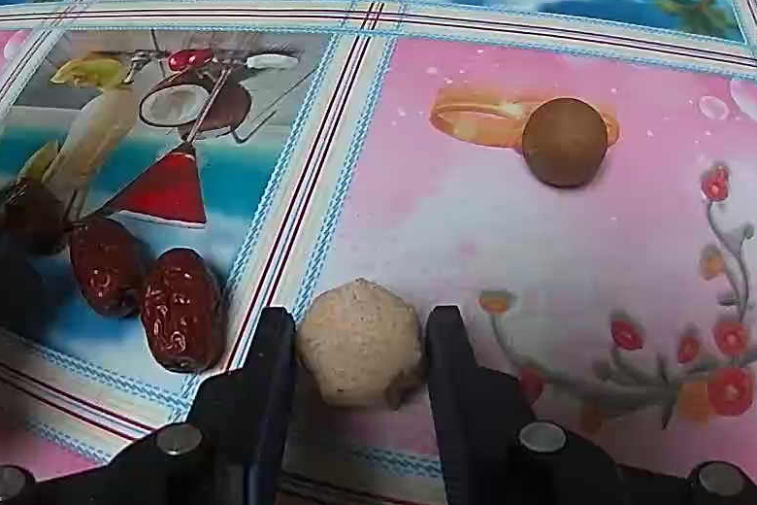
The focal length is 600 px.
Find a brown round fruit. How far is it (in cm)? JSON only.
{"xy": [563, 133], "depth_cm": 13.8}
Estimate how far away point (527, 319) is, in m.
0.13
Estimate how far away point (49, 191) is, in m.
0.17
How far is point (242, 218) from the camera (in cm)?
15.8
